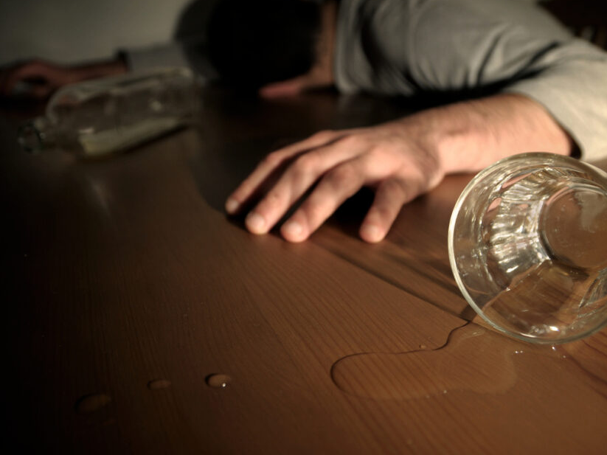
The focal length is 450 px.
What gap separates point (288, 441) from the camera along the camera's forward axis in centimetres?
21

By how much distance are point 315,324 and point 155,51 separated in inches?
49.4

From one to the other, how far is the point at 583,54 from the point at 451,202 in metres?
0.39

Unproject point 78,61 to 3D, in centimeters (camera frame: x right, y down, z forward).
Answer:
(-67, -50, 138)

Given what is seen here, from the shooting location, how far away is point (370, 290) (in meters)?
0.33

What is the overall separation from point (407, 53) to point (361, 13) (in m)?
0.25

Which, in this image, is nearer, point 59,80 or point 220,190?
point 220,190

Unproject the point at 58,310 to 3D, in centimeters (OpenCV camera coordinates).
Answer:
(-17, 6, 32)

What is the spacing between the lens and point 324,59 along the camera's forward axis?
1.17m

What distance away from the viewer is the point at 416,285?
1.09 ft

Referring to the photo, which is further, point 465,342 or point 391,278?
point 391,278

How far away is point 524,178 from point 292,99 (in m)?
0.86

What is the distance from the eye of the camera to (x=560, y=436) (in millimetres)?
206

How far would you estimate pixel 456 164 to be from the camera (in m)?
0.54

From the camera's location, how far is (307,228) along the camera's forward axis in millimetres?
409

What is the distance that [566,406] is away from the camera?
0.22 meters

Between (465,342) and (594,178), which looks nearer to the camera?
(594,178)

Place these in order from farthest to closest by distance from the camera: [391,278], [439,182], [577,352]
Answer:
[439,182] > [391,278] > [577,352]

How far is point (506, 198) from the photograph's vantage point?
312 mm

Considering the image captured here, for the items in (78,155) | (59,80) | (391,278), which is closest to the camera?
(391,278)

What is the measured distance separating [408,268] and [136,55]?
1212 millimetres

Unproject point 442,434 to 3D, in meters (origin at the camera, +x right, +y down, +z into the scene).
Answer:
(0.07, 0.10, 0.21)

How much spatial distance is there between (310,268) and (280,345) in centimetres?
10
